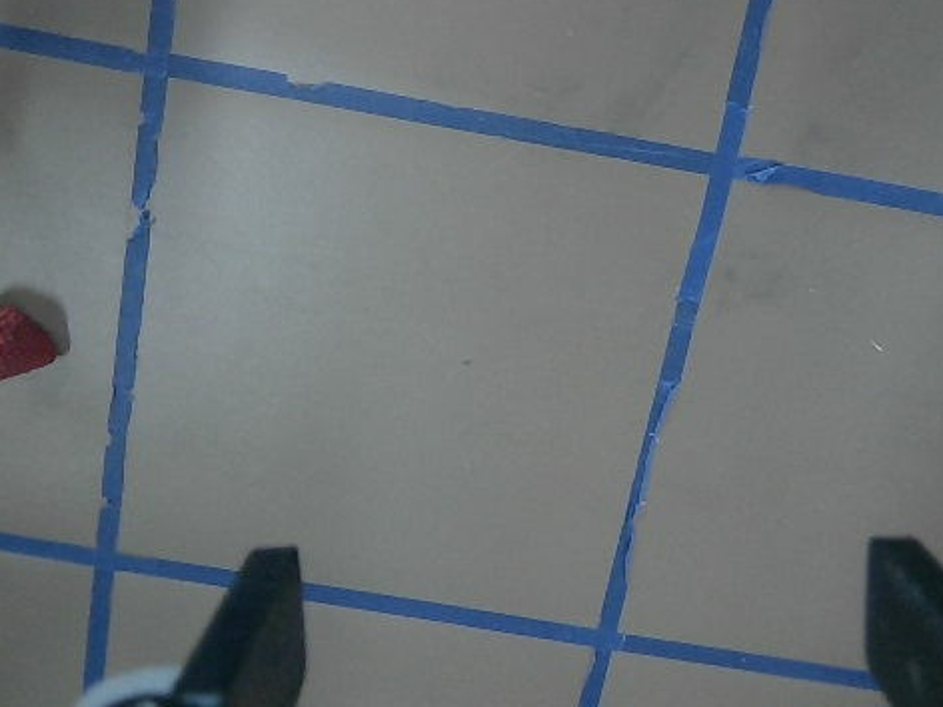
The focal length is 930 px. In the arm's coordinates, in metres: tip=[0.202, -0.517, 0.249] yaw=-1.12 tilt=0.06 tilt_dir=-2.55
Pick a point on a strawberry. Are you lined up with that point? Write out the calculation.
Strawberry: pixel (0, 346)
Where the gripper would land: (536, 269)
Error right in the picture ≈ -0.225 m
Error up in the picture ≈ -0.022 m
Picture right, in the arm's axes = (cos(yaw), sin(yaw)) = (cos(-1.12), sin(-1.12)) = (0.436, -0.900)
Picture up, in the arm's axes = (-sin(yaw), cos(yaw)) = (0.900, 0.436)
Move = error right × picture right + error up × picture up = -0.225 × (0.436, -0.900) + (-0.022) × (0.900, 0.436) = (-0.118, 0.193) m
Target = tip + move = (0.202, -0.517) + (-0.118, 0.193) = (0.084, -0.324) m
Length of the move = √((-0.118)² + 0.193²) = 0.226 m
Lined up (within 0.02 m)? 0.226 ≥ 0.02, so no
